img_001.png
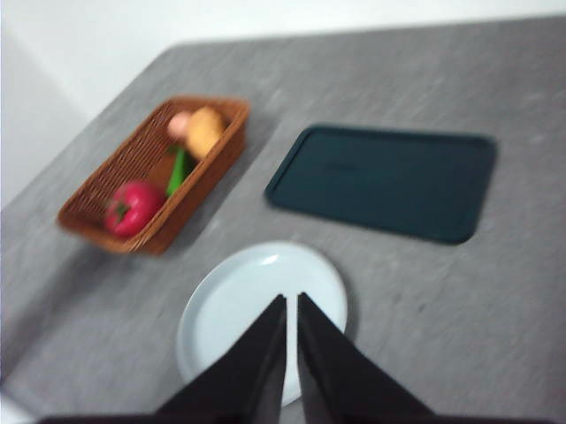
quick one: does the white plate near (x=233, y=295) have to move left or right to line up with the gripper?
right
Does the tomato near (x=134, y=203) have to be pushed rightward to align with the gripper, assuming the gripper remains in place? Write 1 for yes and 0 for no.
1
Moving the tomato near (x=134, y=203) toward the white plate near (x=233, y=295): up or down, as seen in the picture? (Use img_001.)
down
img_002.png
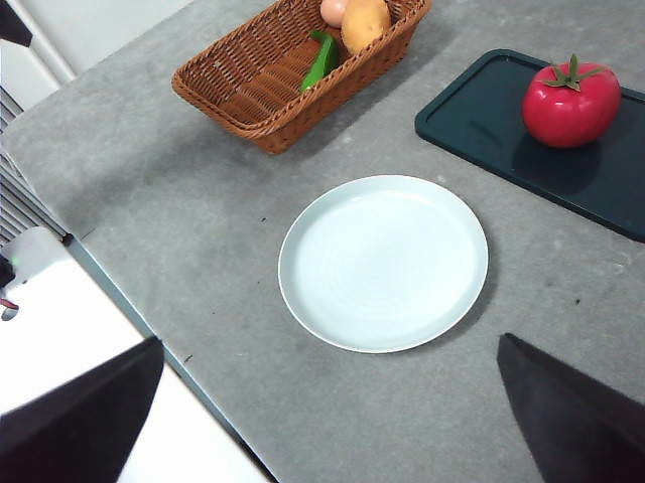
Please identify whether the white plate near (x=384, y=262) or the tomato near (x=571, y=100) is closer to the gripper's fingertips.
white plate
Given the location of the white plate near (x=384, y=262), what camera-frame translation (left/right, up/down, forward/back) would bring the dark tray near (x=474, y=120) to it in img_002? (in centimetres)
left 10.5; down 14.9; back 7.7
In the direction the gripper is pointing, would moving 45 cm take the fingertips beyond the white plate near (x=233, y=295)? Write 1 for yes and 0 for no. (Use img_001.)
1
